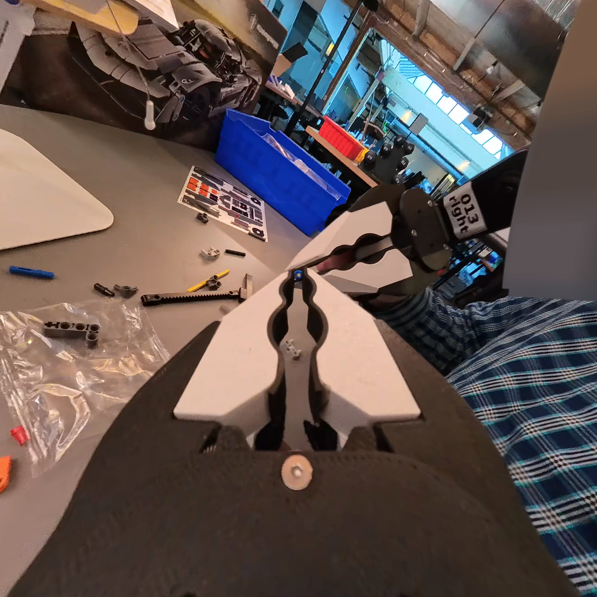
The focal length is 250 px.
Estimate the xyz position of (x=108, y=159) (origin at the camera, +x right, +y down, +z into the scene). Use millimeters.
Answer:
(-260, -190, 343)

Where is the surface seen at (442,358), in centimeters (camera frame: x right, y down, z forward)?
(21.3, 9.0, 37.2)

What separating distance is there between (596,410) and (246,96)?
0.69m

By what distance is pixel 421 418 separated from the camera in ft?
0.21

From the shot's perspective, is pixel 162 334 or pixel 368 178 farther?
pixel 368 178

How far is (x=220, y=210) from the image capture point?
16.55 inches

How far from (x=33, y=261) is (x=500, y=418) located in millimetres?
381

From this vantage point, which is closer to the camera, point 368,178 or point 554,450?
point 554,450

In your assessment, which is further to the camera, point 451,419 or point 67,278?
point 67,278

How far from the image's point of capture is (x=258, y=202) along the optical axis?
53.0 centimetres

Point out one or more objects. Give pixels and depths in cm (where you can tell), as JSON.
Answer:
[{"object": "blue bin", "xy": [274, 174], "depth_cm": 51.3}, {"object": "grey table", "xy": [135, 181], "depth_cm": 34.7}, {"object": "crumpled clear bag", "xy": [64, 371]}, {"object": "grey angled beam", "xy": [72, 329], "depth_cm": 17.7}, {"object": "black toothed rack", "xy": [193, 296], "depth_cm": 26.0}, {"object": "sticker sheet", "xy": [226, 201], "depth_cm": 45.4}]

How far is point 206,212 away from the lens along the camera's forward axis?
39.3 cm

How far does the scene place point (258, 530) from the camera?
0.04 m

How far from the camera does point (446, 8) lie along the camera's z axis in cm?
292.4

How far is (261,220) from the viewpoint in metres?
0.48

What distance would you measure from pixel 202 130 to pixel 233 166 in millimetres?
90

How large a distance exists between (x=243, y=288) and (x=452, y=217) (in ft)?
0.78

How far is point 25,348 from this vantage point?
163 mm
